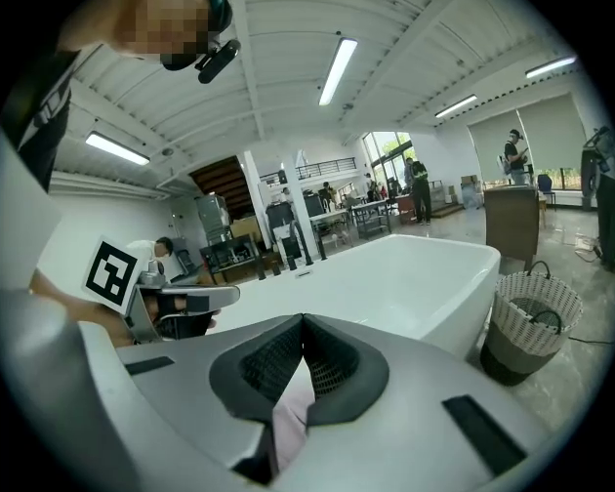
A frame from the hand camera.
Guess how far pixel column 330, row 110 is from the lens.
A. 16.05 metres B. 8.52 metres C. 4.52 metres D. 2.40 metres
D
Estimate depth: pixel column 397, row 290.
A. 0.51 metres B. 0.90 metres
B
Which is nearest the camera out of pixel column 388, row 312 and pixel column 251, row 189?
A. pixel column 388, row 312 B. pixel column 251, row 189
A
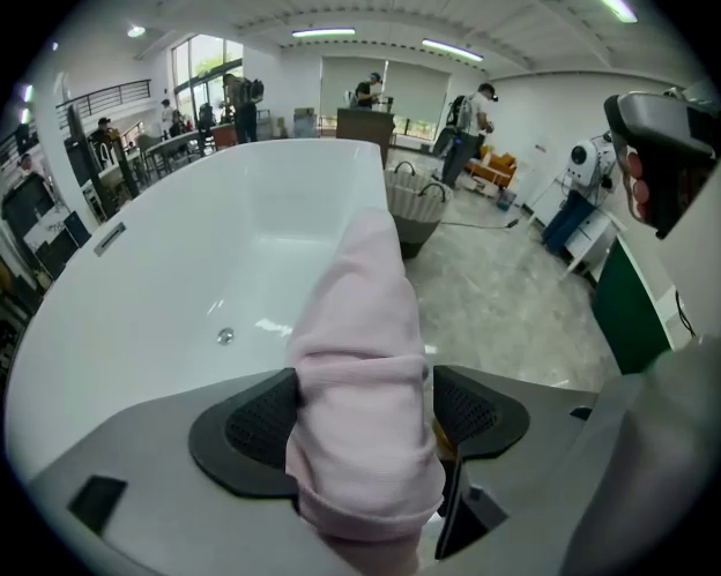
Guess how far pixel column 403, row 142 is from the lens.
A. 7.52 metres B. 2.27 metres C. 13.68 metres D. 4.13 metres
D
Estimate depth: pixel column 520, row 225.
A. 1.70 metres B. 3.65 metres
A
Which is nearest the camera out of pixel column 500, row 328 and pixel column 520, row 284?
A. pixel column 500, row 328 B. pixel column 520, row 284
A
